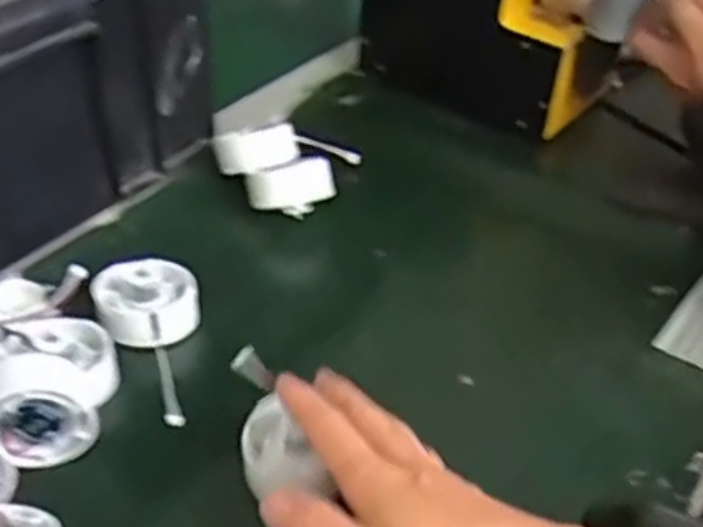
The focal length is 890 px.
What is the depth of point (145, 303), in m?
0.503
